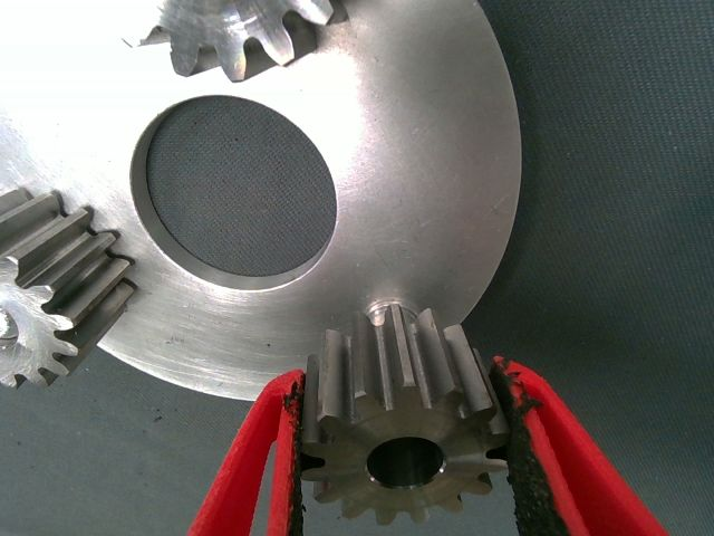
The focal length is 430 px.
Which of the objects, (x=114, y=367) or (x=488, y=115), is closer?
(x=488, y=115)

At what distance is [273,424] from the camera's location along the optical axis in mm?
83

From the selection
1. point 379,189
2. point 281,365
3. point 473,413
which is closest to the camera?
point 473,413

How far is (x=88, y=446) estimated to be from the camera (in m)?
0.157

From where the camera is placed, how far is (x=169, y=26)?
81mm

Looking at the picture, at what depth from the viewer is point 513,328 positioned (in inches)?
4.86

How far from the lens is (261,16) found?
80mm

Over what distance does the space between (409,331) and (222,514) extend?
0.162ft

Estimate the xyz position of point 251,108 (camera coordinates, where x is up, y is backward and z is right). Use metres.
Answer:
(0.034, -0.096, -0.025)

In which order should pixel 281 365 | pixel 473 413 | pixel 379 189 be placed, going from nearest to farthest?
pixel 473 413, pixel 379 189, pixel 281 365

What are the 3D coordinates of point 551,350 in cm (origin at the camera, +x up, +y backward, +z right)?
(-2.6, -12.7, 5.6)

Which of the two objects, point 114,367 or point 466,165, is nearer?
point 466,165

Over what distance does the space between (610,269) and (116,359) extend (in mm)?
148

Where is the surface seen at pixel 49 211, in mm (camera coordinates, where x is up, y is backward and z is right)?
(12, -101, -75)

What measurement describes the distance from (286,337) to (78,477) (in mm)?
119

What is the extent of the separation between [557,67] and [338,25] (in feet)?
0.153

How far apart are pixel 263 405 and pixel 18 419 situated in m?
0.127

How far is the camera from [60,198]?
0.102 metres

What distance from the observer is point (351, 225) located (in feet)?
0.348

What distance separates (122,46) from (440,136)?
6.8cm

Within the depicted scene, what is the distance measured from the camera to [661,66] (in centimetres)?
9.0

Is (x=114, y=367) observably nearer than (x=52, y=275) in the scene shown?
No

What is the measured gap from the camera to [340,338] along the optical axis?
9.5 centimetres
